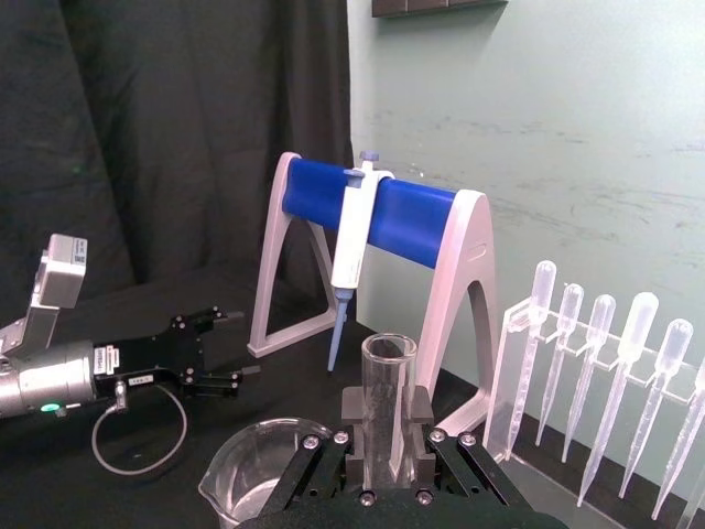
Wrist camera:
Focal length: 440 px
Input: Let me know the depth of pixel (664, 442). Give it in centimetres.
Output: roughly 66.9 cm
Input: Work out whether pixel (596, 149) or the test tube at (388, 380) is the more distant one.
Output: pixel (596, 149)
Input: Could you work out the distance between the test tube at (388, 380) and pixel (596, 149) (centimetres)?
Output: roughly 64.3 cm
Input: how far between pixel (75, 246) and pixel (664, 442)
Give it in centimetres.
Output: roughly 82.8 cm
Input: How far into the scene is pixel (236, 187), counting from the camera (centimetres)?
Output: roughly 87.7 cm
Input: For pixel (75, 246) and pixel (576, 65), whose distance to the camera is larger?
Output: pixel (576, 65)
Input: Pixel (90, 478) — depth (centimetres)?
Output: roughly 42.6 cm
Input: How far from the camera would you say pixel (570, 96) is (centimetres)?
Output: roughly 64.0 cm
